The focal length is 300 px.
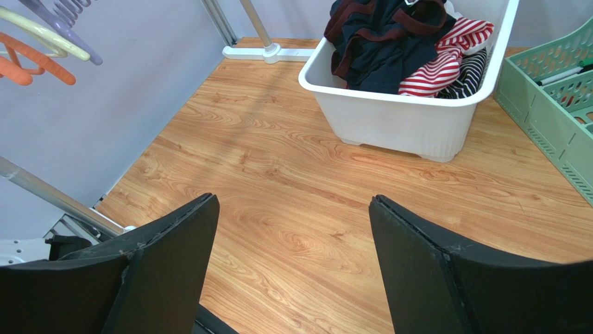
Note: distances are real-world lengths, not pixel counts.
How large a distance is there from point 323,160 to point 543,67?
0.410 metres

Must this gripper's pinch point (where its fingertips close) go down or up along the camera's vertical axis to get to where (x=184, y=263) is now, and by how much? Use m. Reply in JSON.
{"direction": "down", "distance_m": 0.018}

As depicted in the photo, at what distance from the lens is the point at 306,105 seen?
0.703 meters

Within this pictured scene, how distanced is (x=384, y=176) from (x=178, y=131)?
56.0 cm

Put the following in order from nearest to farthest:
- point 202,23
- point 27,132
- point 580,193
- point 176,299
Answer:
1. point 176,299
2. point 580,193
3. point 27,132
4. point 202,23

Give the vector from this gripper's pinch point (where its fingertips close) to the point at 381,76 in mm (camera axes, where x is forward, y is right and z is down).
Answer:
(292, 133, -149)

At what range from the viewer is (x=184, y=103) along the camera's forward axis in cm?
95.3

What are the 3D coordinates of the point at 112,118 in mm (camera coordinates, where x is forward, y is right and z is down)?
(789, -480, -126)

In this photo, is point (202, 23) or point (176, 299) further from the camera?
point (202, 23)

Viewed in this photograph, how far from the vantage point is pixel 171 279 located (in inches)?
3.83

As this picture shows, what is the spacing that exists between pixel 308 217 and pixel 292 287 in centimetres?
12.2

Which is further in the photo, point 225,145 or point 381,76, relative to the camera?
point 225,145

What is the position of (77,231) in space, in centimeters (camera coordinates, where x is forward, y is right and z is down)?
(71.8, -52.2, 15.9)

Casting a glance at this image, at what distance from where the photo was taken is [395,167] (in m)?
0.533

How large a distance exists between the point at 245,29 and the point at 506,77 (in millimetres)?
764

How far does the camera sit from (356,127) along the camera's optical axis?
518 millimetres

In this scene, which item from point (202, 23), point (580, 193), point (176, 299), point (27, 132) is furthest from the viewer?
point (202, 23)

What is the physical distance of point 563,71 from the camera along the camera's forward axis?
51.6 centimetres

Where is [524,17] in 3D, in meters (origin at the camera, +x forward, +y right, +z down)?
(0.563, 0.441, -0.282)

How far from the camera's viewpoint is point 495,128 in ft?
1.679

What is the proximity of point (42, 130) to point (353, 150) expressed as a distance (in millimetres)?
699

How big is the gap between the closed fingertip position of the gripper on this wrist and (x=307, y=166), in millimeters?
451

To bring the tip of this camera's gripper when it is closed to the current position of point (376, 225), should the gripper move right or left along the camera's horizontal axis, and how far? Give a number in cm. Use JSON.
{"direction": "right", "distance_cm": 3.8}

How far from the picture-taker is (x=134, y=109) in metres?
0.831

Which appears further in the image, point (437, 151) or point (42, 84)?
point (42, 84)

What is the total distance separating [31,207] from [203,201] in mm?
828

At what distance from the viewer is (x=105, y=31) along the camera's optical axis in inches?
28.95
